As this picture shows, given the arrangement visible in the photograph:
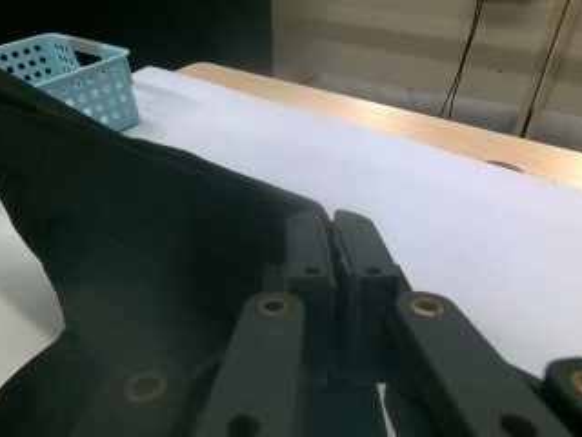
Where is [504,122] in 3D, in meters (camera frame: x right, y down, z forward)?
(0.747, -0.334, 1.377)

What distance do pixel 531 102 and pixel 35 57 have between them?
1387 mm

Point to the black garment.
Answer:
(115, 237)

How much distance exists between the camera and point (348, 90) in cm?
161.7

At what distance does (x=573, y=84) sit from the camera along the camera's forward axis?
1.210 m

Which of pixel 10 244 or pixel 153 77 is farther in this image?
pixel 153 77

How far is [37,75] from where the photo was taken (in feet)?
1.791

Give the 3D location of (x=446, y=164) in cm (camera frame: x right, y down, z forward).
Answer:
(14.8, -5.1, 37.7)

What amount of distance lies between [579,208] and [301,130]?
0.893 ft

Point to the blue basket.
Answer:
[70,70]

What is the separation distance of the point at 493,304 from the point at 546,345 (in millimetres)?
36

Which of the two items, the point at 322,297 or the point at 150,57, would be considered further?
the point at 150,57

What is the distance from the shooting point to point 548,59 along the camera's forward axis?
3.943 ft

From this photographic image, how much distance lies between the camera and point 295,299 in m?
0.071

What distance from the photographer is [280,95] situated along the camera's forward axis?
56.4 centimetres

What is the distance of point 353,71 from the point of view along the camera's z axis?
1.598 m

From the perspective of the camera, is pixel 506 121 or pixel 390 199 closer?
pixel 390 199

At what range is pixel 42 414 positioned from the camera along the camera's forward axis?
208 mm

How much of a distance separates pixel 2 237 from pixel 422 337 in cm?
38.3
